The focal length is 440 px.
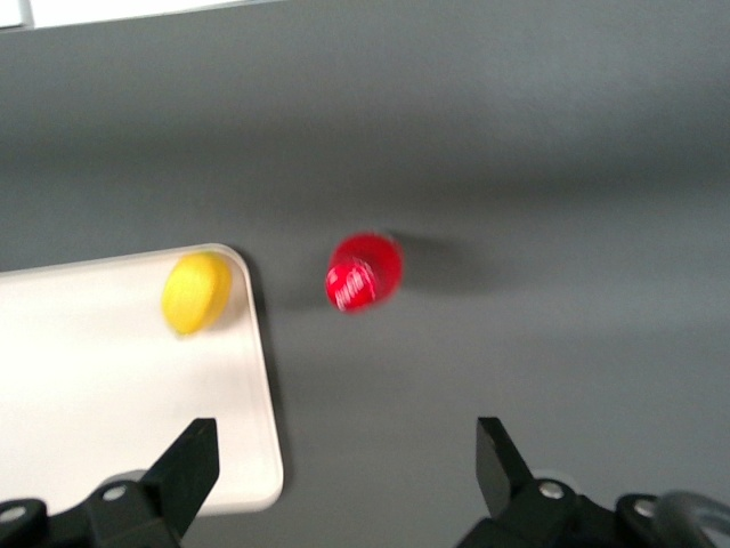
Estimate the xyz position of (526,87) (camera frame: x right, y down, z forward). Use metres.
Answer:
(0.138, -0.166, 0.387)

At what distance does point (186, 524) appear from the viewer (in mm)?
117

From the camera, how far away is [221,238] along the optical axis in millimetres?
415

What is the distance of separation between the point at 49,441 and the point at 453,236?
451 mm

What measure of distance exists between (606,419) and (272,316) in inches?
12.84

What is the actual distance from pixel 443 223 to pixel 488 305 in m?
0.086

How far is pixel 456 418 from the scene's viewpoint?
0.414m

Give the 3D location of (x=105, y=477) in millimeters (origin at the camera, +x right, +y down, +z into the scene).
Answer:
(-268, 206, 441)

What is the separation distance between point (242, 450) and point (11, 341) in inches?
10.05

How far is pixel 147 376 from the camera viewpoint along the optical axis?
1.407 ft

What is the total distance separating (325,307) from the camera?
0.413m

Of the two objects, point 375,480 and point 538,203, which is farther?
point 375,480

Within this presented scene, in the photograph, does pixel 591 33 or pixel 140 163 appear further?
pixel 140 163

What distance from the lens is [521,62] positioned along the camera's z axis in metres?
0.385

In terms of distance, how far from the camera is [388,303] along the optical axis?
409mm

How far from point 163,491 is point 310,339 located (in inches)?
12.24

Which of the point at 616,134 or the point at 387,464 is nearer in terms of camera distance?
the point at 616,134

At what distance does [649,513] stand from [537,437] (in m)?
0.356

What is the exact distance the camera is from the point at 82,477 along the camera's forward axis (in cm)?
44.2

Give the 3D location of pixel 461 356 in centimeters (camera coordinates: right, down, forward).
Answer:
(8.5, 7.6, 40.9)

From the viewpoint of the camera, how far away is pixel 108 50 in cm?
40.7
